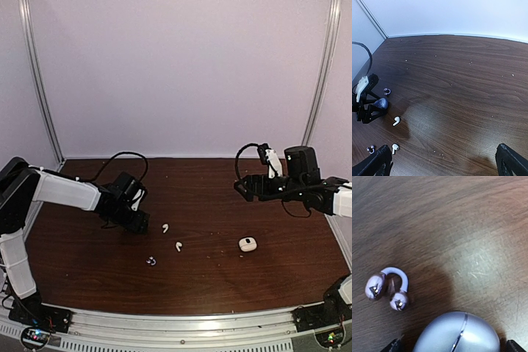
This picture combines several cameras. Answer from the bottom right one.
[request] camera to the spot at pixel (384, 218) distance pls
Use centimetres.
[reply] 10.8 centimetres
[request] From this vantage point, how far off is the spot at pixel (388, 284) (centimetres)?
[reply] 10.1 centimetres
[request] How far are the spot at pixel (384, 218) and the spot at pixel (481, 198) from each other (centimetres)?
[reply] 7.1 centimetres
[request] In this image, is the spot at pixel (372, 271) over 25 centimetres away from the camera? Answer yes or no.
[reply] no
